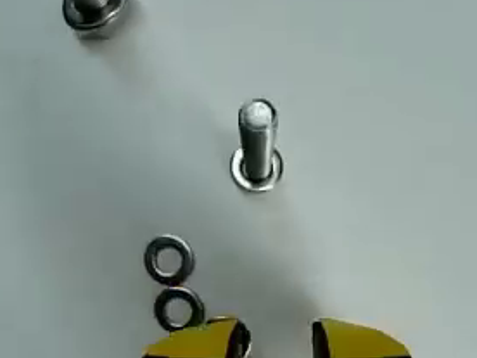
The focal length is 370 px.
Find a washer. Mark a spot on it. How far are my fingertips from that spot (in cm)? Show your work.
Where the fingertips would meet: pixel (292, 311), depth: about 12.8 cm
Washer: pixel (163, 242), depth: about 13.3 cm
Ahead = object depth - fingertip depth = 13.3 - 12.8 = 0.5 cm
Right of the fingertips: about -4.9 cm
Down from the fingertips: about -2.5 cm
Distance = sqrt(ahead^2 + right^2 + down^2) = sqrt(0.5^2 + (-4.9)^2 + (-2.5)^2) = 5.5 cm
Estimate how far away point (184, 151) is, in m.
0.14
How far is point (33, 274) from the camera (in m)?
0.13
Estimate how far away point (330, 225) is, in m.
0.14
